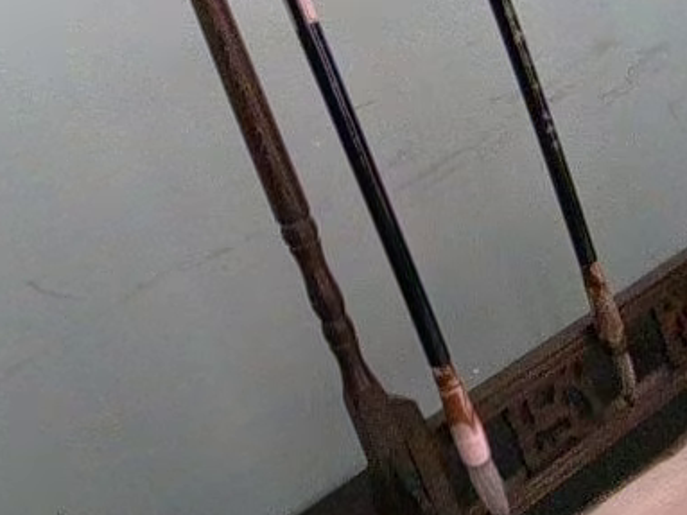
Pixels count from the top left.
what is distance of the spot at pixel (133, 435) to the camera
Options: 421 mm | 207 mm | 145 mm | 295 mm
421 mm
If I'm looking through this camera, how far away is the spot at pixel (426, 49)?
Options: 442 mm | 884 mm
442 mm
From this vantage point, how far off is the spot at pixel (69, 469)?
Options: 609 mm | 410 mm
410 mm
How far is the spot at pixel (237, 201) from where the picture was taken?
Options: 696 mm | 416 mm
416 mm
